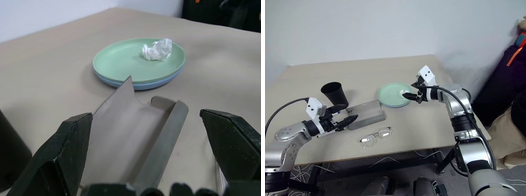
closer one? the spot at pixel [205, 116] / the plates at pixel [138, 67]
Answer: the spot at pixel [205, 116]
I want to know how far the spot at pixel [82, 154] is from the camera. Use mm.
Answer: 83 millimetres
Is the spot at pixel [28, 34] farther from the camera than the spot at pixel [57, 178]?
Answer: yes
Report the depth value at the spot at pixel [7, 177]. Use mm.
Answer: 157 millimetres
